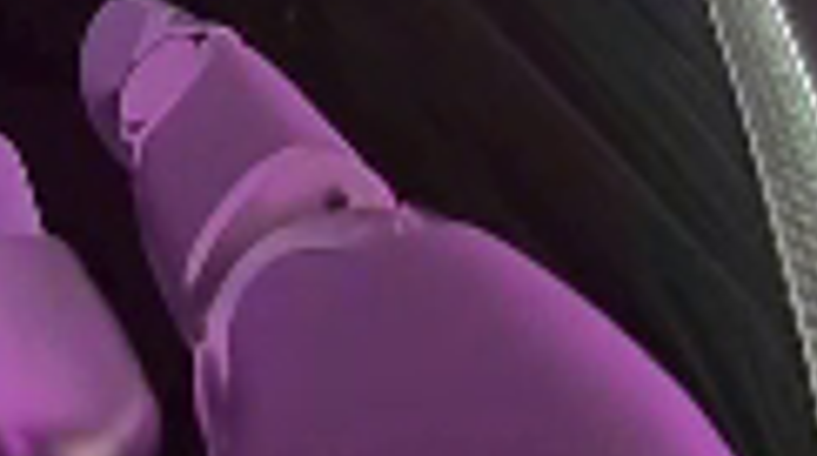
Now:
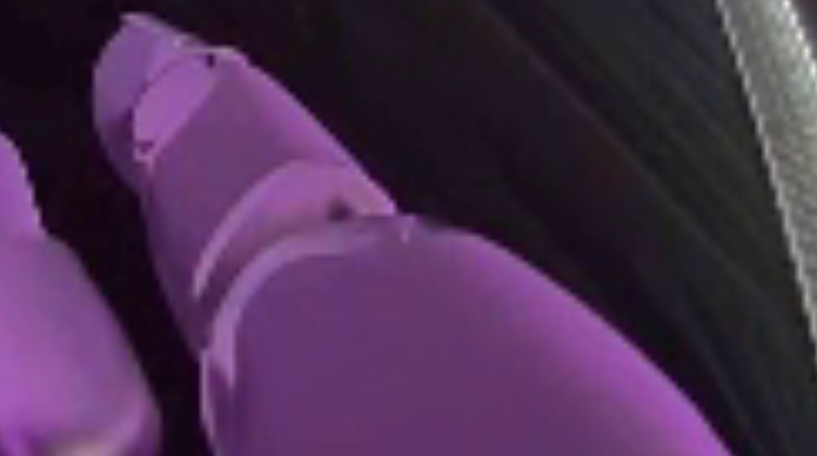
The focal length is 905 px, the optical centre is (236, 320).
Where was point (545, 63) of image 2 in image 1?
[535, 68]
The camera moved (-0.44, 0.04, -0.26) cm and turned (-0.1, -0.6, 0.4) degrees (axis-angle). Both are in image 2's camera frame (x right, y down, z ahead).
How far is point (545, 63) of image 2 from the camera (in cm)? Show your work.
Match in image 1: (535, 68)
Lens distortion: too large to triangulate
Depth by eye: about 154.2 cm
